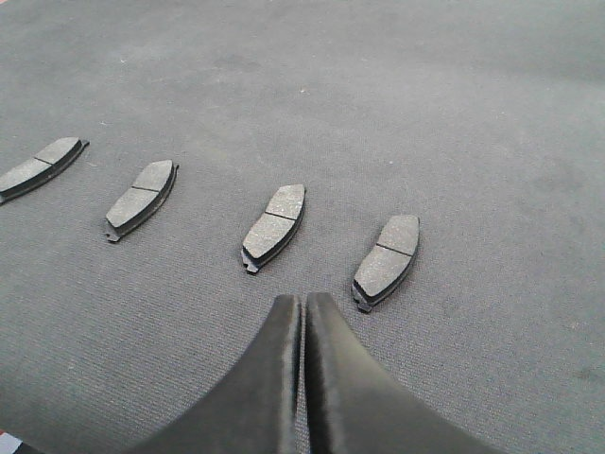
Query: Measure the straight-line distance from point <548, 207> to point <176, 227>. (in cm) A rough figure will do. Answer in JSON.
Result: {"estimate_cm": 35}
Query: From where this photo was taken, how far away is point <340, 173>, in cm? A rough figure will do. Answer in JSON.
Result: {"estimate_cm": 49}
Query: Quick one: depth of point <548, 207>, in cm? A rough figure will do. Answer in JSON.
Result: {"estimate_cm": 45}
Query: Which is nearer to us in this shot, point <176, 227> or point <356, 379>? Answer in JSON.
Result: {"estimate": "point <356, 379>"}
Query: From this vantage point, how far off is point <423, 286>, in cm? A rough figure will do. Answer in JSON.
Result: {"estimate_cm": 39}
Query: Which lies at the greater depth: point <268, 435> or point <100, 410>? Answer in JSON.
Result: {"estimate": "point <100, 410>"}
